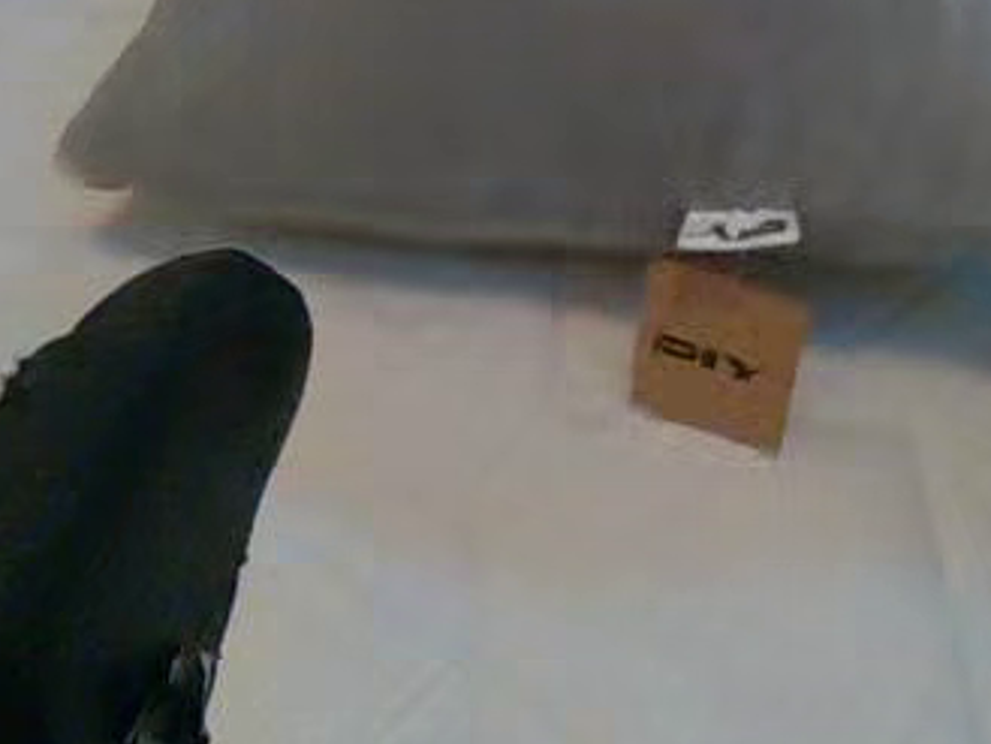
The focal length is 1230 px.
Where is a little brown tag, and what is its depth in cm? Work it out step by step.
Location: (718, 359)
Endpoints: (640, 333), (797, 366)
Apparent size = sqrt((797 - 640)**2 + (366 - 333)**2) = 160 px
Physical size ~ 4.1 cm
Distance from the camera = focal length * physical size / apparent size = 1230 * 4.1 / 160 = 31.5 cm
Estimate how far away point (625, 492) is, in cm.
30.7
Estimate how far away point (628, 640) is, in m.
0.283
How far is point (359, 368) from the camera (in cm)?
33.0
